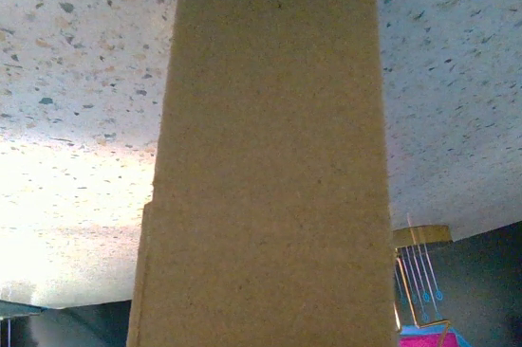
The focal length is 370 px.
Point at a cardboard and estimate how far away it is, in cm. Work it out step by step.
Position in the image: (262, 346)
Opposite edges: (143, 222), (388, 221)
Span in the image = √((388 - 143)² + (222 - 221)²) = 245 px
True span ≈ 4.1 cm
Depth = focal length × true span / span in the image = 370 × 4.1 / 245 = 6.2 cm
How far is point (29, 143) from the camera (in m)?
0.134
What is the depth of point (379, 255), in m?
0.060
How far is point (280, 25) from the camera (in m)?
0.069
